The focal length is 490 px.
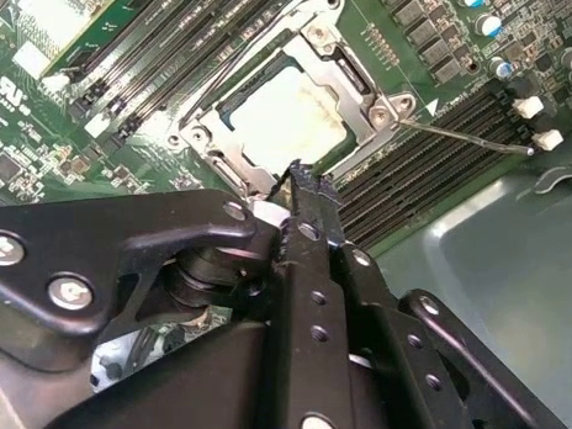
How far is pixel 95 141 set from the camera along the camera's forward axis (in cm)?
23.1

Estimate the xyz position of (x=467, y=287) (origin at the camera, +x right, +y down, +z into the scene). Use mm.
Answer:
(80, 32, 218)

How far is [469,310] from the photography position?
0.681 ft

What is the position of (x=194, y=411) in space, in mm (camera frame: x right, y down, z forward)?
(-12, 27, 65)

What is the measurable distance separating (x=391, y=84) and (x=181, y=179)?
0.109 m

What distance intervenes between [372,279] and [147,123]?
0.487 feet

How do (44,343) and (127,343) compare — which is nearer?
(44,343)

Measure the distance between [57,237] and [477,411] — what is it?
3.43 inches

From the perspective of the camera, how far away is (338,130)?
225 millimetres

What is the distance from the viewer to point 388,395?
83 mm

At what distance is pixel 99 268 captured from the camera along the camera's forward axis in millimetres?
75

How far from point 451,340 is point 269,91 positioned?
5.54 inches

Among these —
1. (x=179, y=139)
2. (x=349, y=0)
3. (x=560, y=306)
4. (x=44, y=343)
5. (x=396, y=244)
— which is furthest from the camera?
(x=396, y=244)

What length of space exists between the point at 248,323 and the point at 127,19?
15.6 centimetres

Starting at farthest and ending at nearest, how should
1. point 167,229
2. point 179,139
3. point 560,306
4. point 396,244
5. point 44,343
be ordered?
point 396,244
point 179,139
point 560,306
point 167,229
point 44,343

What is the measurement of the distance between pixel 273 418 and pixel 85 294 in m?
0.032

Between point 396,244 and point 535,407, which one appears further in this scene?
point 396,244

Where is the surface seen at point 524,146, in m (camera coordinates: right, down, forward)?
(0.111, -0.032, 0.231)

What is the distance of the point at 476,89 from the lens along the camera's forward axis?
0.225 meters

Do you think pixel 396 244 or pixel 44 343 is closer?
pixel 44 343

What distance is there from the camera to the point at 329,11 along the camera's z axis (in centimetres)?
20.5

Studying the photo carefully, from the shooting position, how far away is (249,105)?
0.217m

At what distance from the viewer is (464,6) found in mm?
205
